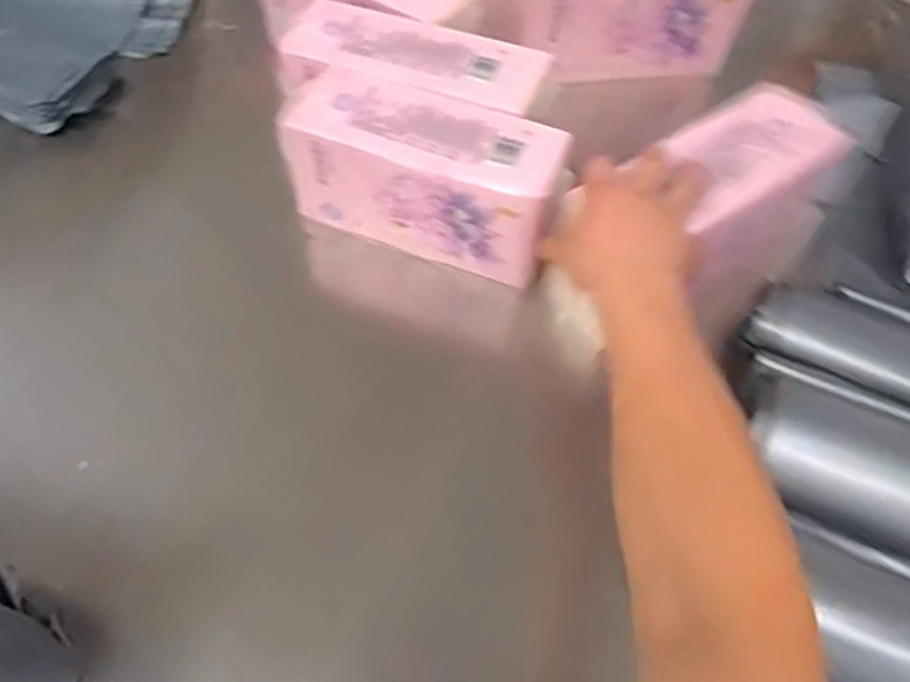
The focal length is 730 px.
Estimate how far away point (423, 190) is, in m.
0.627
